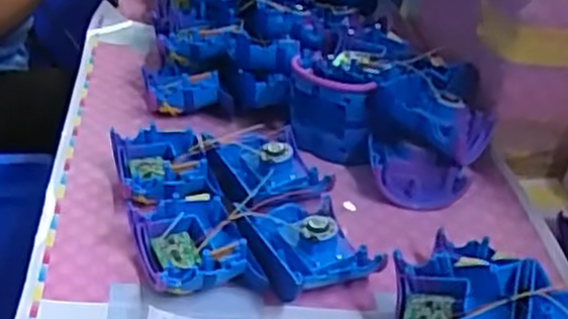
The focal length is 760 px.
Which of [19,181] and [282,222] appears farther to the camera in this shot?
[19,181]

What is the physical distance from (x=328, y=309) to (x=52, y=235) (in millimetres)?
215

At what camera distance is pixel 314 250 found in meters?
0.553

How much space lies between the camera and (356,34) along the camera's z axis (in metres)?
0.764

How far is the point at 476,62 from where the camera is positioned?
2.306 feet

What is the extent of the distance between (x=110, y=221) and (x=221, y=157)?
0.103 metres

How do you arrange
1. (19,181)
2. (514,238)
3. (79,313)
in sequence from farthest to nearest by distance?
(19,181), (514,238), (79,313)

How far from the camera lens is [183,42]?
0.739m

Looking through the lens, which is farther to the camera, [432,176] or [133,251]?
[432,176]

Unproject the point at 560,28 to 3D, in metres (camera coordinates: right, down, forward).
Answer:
(0.230, -0.109, 0.668)

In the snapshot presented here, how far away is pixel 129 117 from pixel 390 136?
0.815ft

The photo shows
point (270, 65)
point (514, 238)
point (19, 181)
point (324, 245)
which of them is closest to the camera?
point (324, 245)

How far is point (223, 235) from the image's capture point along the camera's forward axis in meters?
0.555

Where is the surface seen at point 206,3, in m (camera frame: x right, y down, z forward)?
(-0.081, -0.160, 0.782)

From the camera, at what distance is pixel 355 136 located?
68.8cm

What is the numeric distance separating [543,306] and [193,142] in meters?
0.302

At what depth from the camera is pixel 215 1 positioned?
778 millimetres

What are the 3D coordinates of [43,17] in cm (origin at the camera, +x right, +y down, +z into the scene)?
(-33.0, -19.5, 102.2)

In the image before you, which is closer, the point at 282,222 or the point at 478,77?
the point at 282,222

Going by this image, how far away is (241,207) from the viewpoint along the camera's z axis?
0.567 metres

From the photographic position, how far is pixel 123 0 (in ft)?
3.372

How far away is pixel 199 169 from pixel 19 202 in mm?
363

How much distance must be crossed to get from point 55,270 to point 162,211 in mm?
89
